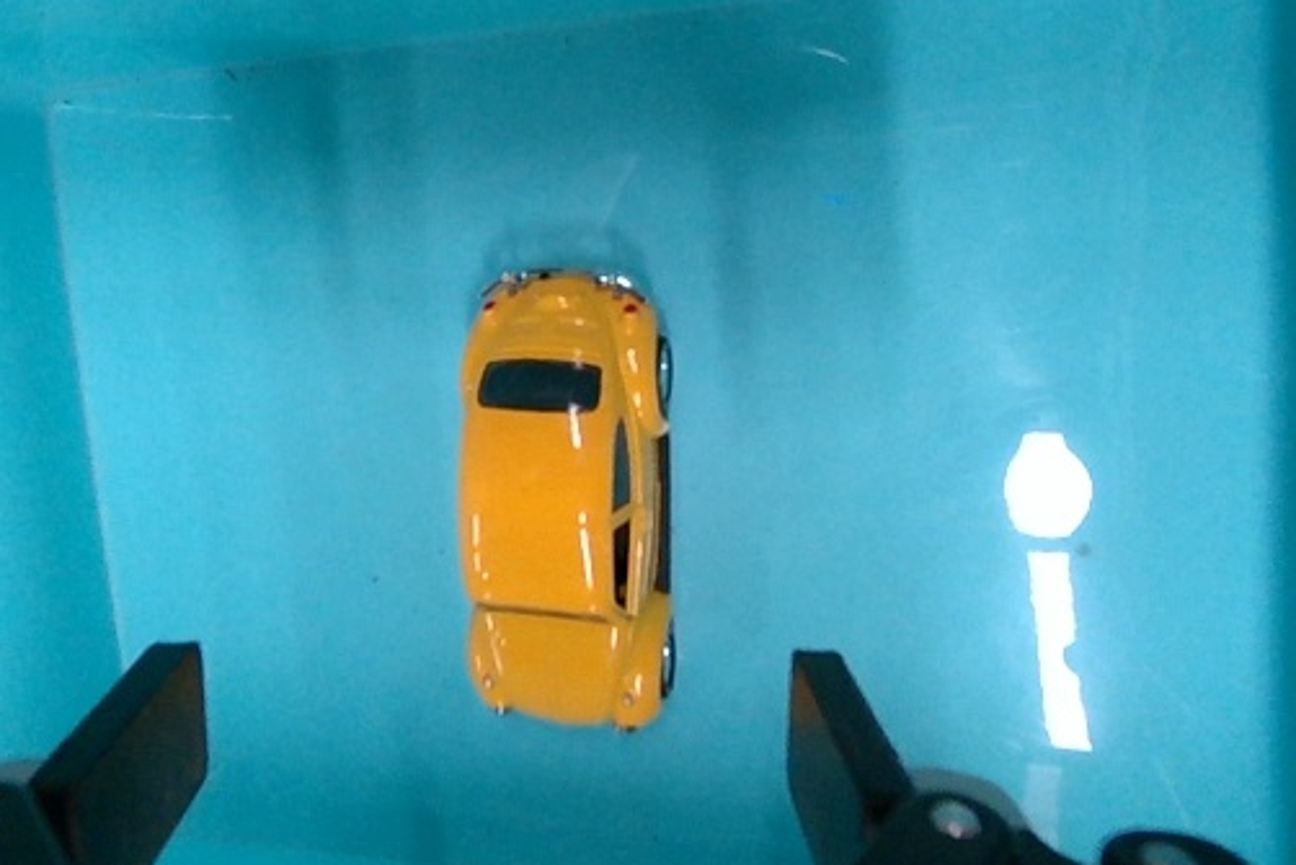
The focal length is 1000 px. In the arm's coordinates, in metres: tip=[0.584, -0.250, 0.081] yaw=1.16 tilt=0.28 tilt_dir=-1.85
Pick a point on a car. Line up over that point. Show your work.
Car: pixel (569, 367)
Where the gripper would land: (583, 556)
Gap right in the picture ≈ -0.003 m
Gap up in the picture ≈ 0.040 m
Picture right, in the arm's axes = (cos(yaw), sin(yaw)) = (cos(1.16), sin(1.16)) = (0.399, 0.917)
Picture up, in the arm's axes = (-sin(yaw), cos(yaw)) = (-0.917, 0.399)
Move = gap right × picture right + gap up × picture up = -0.003 × (0.399, 0.917) + 0.040 × (-0.917, 0.399) = (-0.038, 0.013) m
Target = tip + move = (0.584, -0.250) + (-0.038, 0.013) = (0.546, -0.237) m
Distance to move = √((-0.038)² + 0.013²) = 0.040 m
Lined up before the move (within 0.02 m)? 0.040 ≥ 0.02, so no
